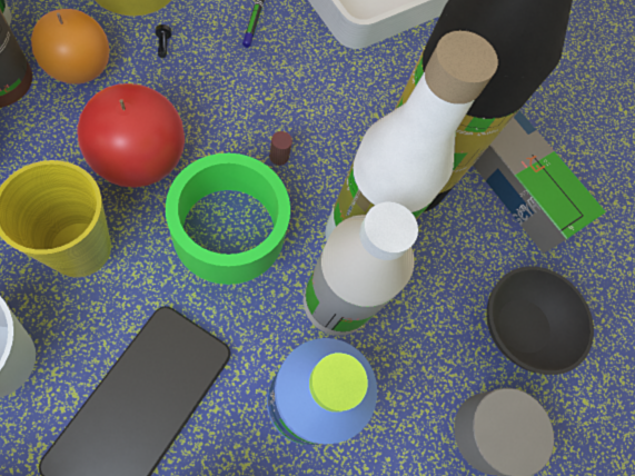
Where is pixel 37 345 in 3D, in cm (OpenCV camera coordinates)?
(-20.9, 8.0, 39.8)

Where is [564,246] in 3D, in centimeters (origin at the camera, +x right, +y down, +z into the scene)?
(22.4, 0.8, 49.6)

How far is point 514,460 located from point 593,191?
0.901 ft

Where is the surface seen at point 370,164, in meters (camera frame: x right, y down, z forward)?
(0.033, -0.045, 0.330)

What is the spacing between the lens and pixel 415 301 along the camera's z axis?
17.92 inches

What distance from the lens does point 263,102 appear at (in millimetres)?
504

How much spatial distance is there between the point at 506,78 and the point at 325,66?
0.253m

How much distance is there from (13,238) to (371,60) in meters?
0.363

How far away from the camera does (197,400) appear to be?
0.393 metres

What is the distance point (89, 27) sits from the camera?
0.445 metres

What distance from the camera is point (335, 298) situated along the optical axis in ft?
1.160

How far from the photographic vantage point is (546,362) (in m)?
0.440

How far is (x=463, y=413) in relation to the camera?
0.414 metres

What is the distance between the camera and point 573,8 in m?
0.608

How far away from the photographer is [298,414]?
30.9 centimetres

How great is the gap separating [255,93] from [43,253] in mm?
249

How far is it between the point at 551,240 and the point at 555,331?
0.078 m
